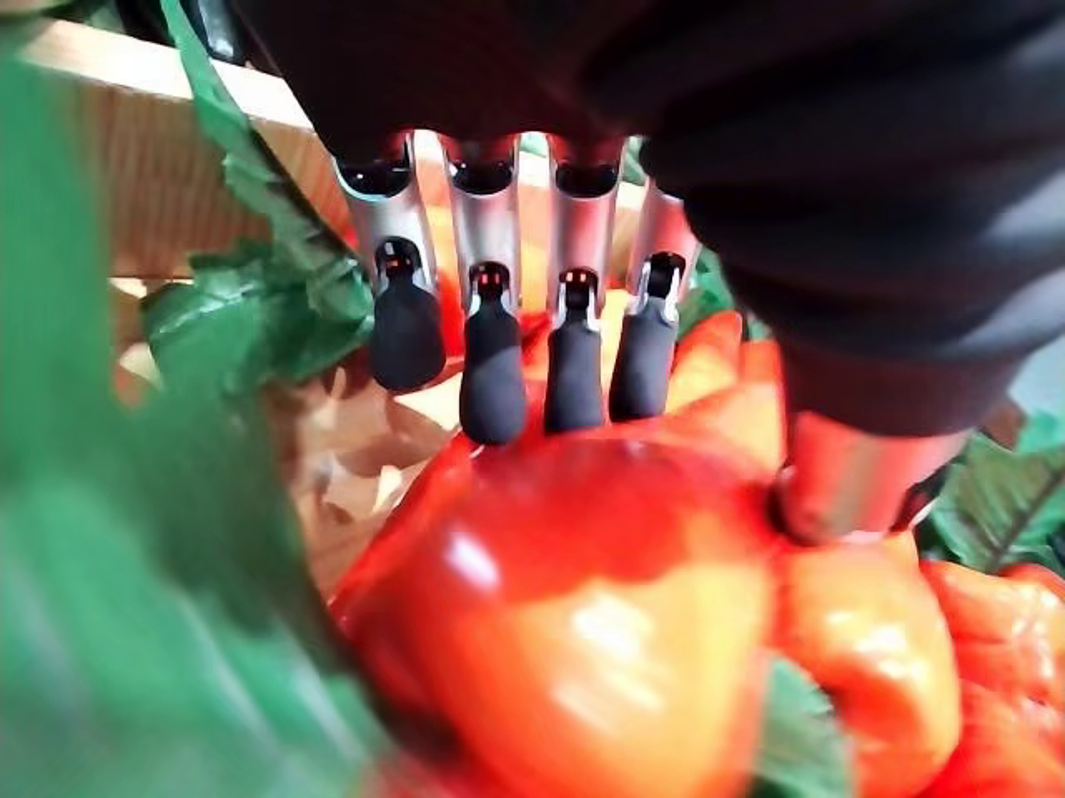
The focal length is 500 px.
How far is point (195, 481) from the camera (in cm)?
6.7
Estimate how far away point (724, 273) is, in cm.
6.1
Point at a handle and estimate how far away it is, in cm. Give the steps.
Pixel: (641, 366)
Endpoints: (618, 356), (671, 365)
Apparent size = √((671 − 618)² + (365 − 356)²) = 54 px
Actual size ≈ 1.4 cm
Distance from the camera = focal length × actual size / apparent size = 500 × 1.4 / 54 = 13.0 cm
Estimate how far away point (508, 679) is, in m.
0.067
